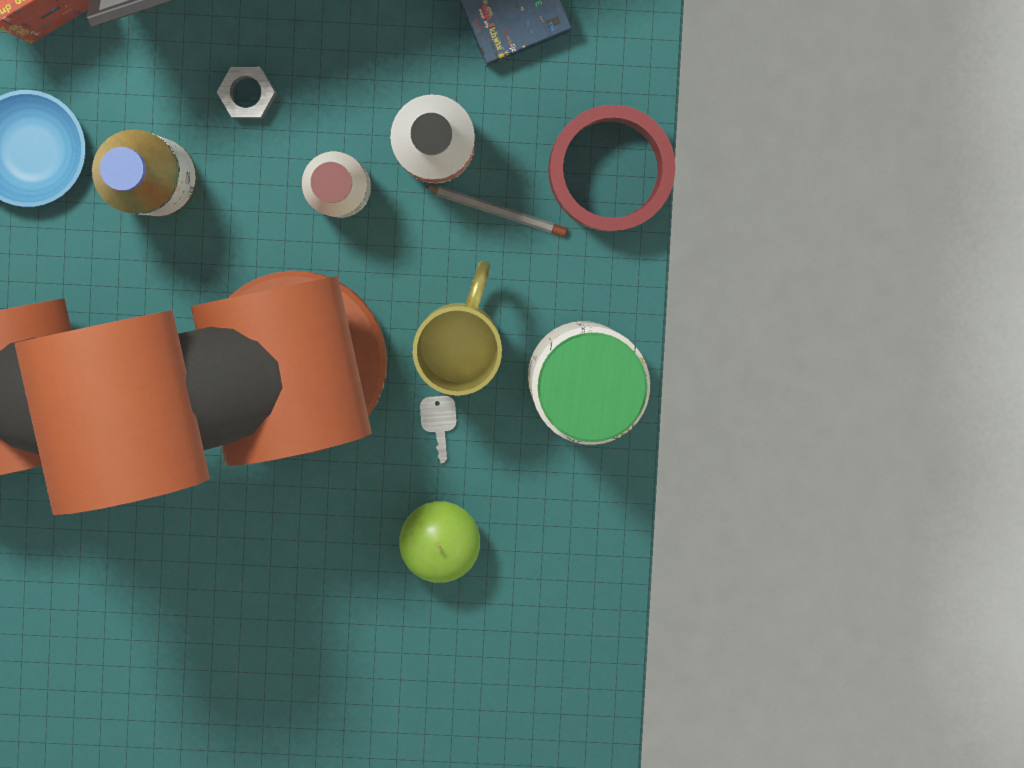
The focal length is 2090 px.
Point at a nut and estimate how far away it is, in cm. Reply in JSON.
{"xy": [233, 80], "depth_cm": 160.3}
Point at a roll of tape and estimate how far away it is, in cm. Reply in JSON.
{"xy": [656, 144], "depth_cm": 158.8}
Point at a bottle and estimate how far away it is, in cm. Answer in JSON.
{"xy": [433, 138], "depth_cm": 149.0}
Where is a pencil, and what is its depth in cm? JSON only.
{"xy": [498, 210], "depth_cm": 162.6}
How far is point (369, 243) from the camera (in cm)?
163.3
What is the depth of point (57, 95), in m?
1.622
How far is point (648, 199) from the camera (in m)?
1.621
